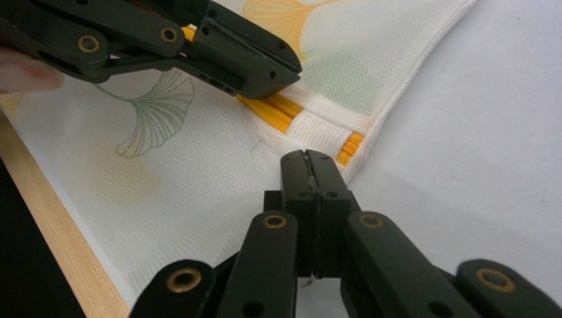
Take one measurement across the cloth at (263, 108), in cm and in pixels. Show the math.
Physical size ≈ 20.4 cm
Edge pixels: (64, 202), (464, 14)
Size in pixels = √((464 - 64)² + (202 - 14)²) = 442 px
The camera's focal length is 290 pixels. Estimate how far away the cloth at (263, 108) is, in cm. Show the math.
Depth = focal length · physical size / size in pixels = 290 · 20.4 / 442 = 13.4 cm
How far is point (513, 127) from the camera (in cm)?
9.5
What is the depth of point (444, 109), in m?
0.10
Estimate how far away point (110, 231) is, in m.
0.13
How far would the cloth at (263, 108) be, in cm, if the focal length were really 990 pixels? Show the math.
Depth = focal length · physical size / size in pixels = 990 · 20.4 / 442 = 45.7 cm
